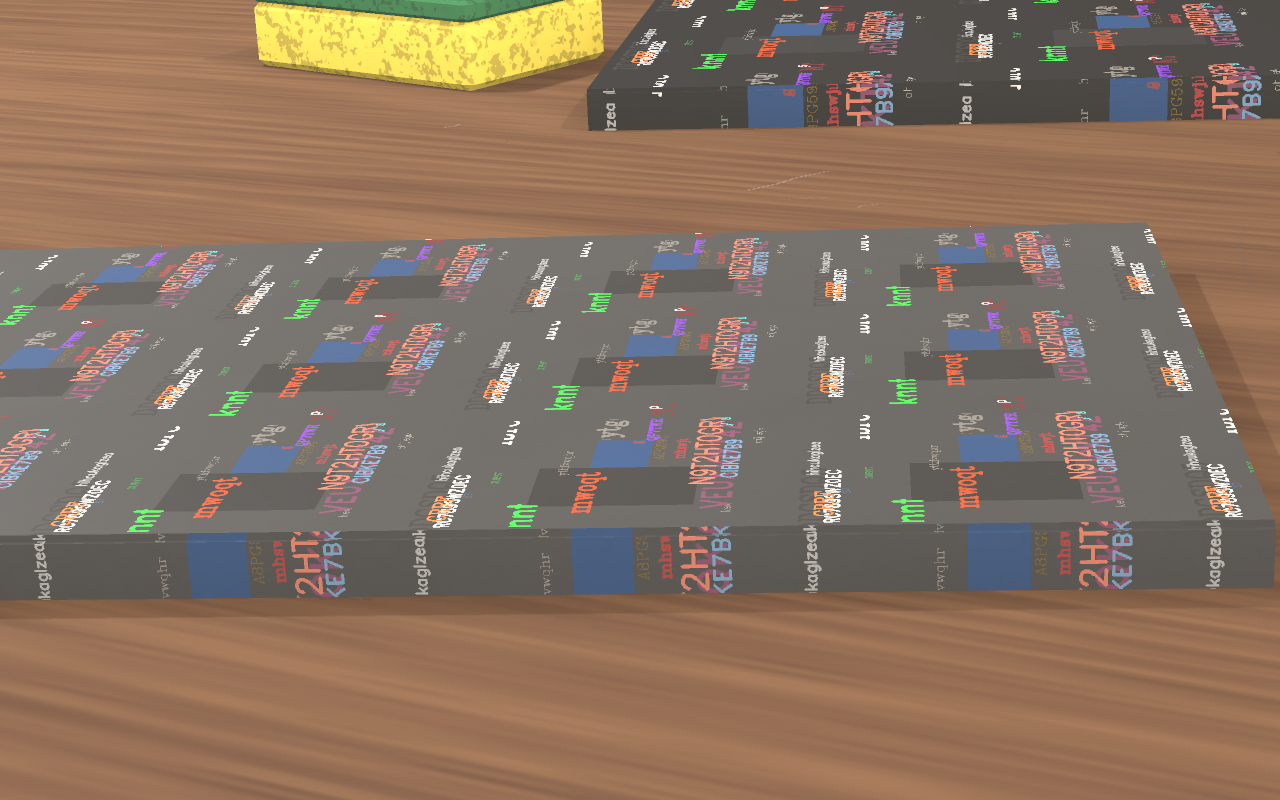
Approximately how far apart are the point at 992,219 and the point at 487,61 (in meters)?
0.210

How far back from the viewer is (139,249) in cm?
50.4

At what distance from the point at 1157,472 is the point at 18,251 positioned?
256mm

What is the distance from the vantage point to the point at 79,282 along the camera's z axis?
48.2 cm

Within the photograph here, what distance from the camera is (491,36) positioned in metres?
0.695

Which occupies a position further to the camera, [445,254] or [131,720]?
[445,254]

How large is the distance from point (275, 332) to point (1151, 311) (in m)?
0.155

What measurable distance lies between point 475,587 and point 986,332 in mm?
118

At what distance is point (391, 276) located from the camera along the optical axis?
1.558 ft

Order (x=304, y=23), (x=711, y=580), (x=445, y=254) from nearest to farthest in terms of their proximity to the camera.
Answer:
(x=711, y=580), (x=445, y=254), (x=304, y=23)

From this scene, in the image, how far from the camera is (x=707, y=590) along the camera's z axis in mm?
344

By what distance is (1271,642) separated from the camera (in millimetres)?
320

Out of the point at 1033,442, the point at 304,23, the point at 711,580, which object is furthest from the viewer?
the point at 304,23

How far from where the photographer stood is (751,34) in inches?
27.54

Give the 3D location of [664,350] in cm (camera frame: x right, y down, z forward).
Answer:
(0.4, -0.8, 42.1)

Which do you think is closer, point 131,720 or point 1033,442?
point 131,720

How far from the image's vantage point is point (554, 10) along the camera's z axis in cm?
71.4

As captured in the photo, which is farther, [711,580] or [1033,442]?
[1033,442]

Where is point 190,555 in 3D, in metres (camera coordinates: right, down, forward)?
(-0.063, 0.022, 0.349)

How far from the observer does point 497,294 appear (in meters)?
0.459

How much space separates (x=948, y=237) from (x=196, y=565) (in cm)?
19.0

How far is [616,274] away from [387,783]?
0.190 meters

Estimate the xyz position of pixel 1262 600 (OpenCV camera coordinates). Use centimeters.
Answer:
(8.4, 2.7, 33.3)
